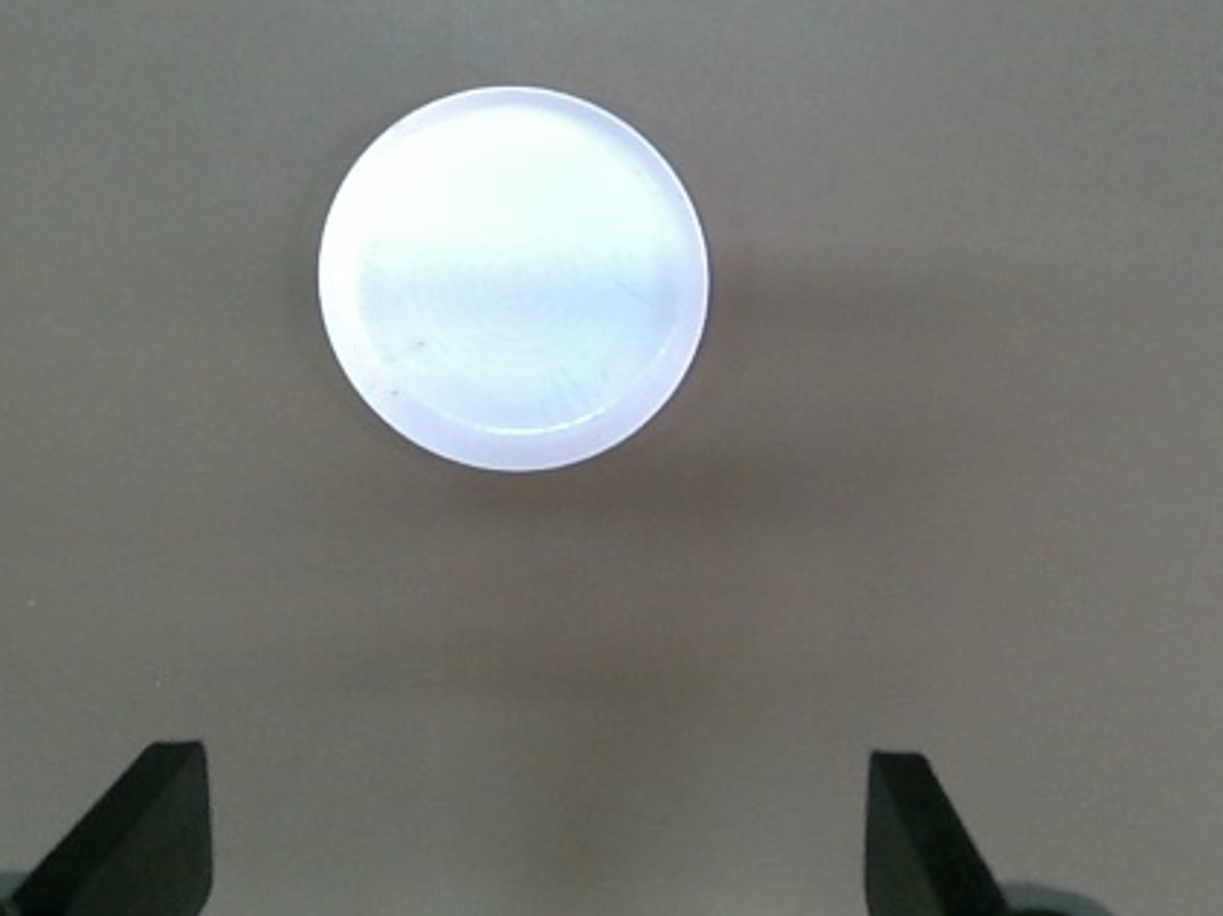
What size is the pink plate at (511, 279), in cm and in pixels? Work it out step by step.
Physical span ≈ 18.5 cm
Edge pixels: (338, 191), (688, 366)
Apparent span = sqrt((688 - 338)^2 + (366 - 191)^2) = 391 px
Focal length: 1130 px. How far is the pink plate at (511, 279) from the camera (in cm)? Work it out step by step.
Distance = focal length * physical span / apparent span = 1130 * 18.5 / 391 = 53.5 cm
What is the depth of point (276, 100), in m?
0.53
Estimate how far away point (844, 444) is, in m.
0.57
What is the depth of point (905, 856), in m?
0.13
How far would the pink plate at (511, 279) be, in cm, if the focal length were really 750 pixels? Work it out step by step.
Distance = focal length * physical span / apparent span = 750 * 18.5 / 391 = 35.5 cm
